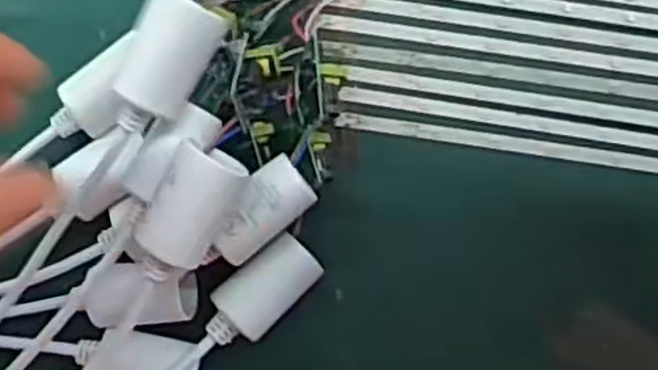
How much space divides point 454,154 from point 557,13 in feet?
0.23

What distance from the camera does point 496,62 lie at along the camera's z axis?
38.8 cm

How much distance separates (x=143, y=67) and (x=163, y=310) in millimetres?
106

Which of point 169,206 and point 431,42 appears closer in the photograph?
point 169,206

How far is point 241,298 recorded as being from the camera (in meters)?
0.36

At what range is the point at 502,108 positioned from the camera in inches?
15.31

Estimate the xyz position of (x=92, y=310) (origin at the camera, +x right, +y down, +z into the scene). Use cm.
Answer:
(-10.0, 5.3, 35.7)

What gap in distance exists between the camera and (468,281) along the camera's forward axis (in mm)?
389

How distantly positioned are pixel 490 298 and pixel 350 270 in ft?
0.20

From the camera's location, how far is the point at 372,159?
0.38 m

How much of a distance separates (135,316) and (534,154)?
0.600ft

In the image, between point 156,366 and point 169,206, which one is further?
point 156,366

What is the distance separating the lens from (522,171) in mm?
386

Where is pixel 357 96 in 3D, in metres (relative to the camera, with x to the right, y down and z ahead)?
(0.012, -0.039, 0.387)

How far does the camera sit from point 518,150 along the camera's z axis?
385 mm

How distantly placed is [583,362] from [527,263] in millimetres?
48

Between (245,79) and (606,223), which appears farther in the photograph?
(606,223)

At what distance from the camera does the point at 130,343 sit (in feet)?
1.19

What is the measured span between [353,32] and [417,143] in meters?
0.06

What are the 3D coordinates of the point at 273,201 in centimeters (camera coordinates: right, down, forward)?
(-2.2, 0.6, 33.3)

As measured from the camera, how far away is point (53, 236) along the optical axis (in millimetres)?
354
